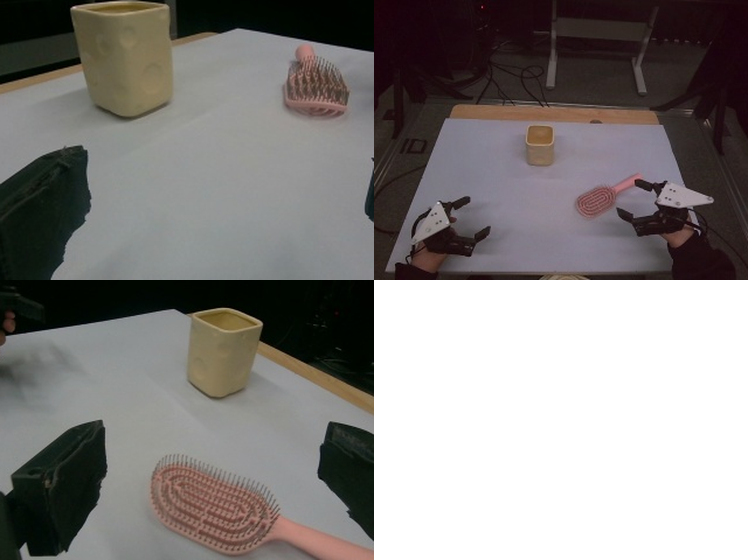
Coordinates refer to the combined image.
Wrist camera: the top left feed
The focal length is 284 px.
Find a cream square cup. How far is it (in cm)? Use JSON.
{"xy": [124, 54], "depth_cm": 27.3}
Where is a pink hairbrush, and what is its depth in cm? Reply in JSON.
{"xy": [316, 86], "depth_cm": 34.3}
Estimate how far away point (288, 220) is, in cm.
19.9
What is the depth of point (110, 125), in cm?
30.9
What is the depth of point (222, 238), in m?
0.186
